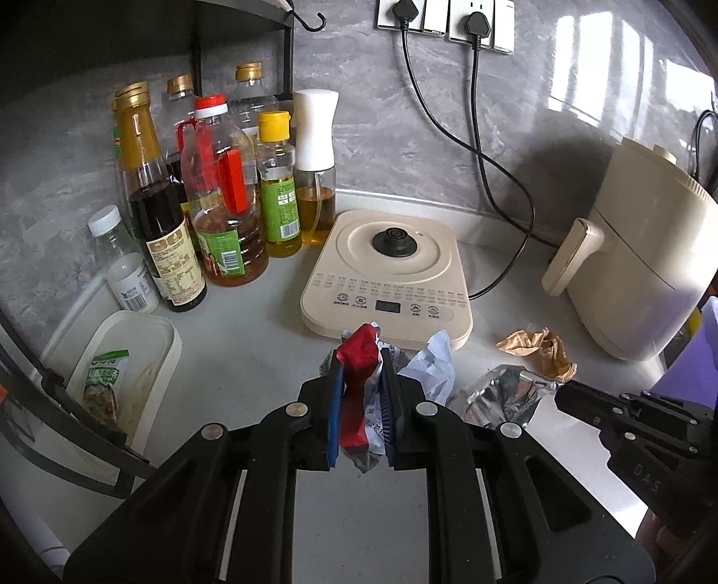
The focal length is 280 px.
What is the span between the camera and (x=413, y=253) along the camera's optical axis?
1.083 ft

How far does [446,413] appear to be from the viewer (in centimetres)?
7.5

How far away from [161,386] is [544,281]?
1.495ft

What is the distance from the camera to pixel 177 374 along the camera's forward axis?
0.216 m

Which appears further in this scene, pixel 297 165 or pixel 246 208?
pixel 297 165

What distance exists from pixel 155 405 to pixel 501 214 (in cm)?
49.4

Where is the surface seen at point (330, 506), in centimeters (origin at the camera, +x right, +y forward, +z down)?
(-2.0, 15.1, 15.5)

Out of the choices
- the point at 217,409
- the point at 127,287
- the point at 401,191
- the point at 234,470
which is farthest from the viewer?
the point at 401,191

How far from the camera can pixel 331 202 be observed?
0.362m

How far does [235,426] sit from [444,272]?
0.266m

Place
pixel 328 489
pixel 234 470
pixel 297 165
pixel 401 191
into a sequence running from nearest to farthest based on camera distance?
pixel 234 470
pixel 328 489
pixel 297 165
pixel 401 191

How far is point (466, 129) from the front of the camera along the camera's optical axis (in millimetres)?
311

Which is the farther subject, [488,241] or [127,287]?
[488,241]

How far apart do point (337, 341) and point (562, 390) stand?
20.1 cm

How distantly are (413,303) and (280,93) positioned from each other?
0.326 metres

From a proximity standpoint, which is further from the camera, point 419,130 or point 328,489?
point 419,130

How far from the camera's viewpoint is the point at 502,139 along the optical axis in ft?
1.008

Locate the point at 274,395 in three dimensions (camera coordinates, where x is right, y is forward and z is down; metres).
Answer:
(-0.071, 0.216, 0.091)

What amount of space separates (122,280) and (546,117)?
574mm

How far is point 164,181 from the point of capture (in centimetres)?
20.0

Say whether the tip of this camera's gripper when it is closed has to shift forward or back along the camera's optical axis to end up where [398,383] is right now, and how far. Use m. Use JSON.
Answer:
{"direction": "back", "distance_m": 0.036}

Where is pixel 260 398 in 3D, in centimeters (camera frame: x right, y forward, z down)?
(-8.3, 21.2, 9.3)

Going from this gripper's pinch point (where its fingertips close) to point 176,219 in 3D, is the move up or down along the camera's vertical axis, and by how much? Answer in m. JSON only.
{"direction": "up", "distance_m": 0.102}

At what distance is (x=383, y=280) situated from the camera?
29.1cm

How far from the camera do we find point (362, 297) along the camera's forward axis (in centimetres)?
27.1

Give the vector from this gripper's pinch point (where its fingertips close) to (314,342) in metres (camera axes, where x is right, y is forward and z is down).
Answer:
(-0.042, 0.131, 0.017)

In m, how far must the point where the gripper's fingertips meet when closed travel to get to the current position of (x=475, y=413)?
0.101
